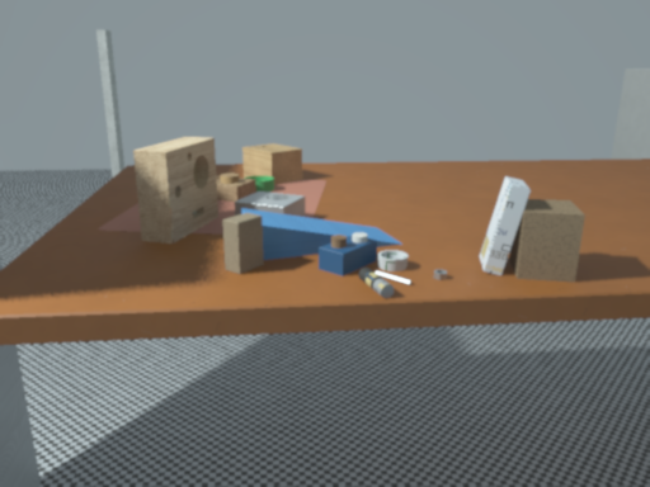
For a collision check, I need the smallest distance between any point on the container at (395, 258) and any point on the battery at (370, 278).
3.1 centimetres
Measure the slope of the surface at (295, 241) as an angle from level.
90 degrees
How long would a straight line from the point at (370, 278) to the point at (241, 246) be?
13.9 centimetres
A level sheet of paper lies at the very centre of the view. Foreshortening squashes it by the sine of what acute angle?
18 degrees
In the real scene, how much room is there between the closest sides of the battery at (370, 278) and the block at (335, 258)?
2.1 centimetres
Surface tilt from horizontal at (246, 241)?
90 degrees
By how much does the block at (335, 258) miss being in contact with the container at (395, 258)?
0.8 centimetres
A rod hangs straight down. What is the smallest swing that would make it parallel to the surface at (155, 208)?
0 degrees
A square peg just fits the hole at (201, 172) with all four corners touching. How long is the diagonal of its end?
4.4 centimetres
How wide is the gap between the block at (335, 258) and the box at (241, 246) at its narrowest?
6.2 centimetres
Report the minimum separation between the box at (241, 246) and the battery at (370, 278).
11.2 centimetres
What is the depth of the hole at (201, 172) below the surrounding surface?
1.8 centimetres
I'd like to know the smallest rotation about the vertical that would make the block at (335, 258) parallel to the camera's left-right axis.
51 degrees
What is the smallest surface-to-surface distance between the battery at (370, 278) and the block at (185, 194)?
25.0 centimetres
